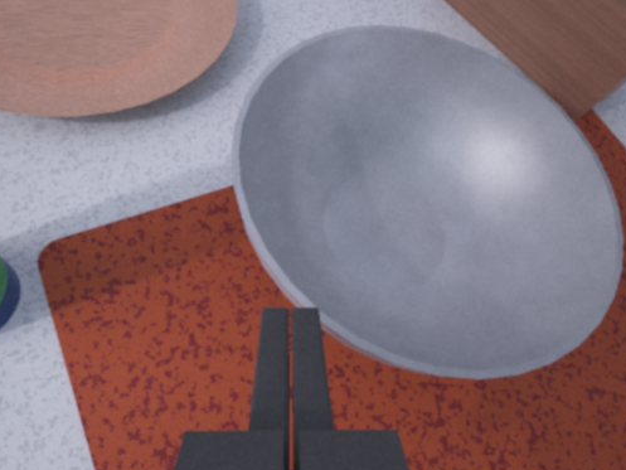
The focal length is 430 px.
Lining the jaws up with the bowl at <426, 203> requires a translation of 3.2 in to the right and 0.3 in up.
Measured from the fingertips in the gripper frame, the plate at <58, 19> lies 5.7 in to the left, 4.4 in up and 7.3 in forward.
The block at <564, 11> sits 11.8 in from the gripper's fingertips.
